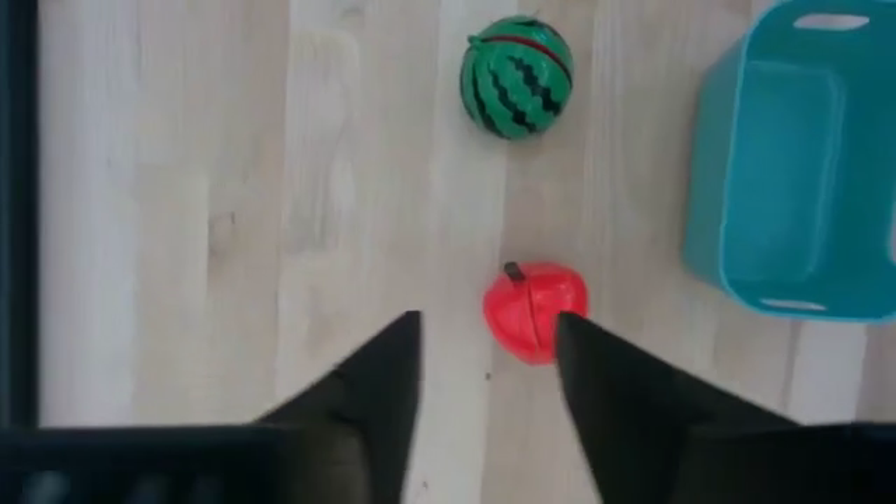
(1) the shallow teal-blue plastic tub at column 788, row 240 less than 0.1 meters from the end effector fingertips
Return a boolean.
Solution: false
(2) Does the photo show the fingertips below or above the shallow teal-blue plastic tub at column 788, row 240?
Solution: below
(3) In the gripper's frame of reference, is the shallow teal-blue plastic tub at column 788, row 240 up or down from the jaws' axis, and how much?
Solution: down: 0.029 meters
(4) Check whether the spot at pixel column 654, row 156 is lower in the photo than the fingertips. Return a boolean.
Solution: false
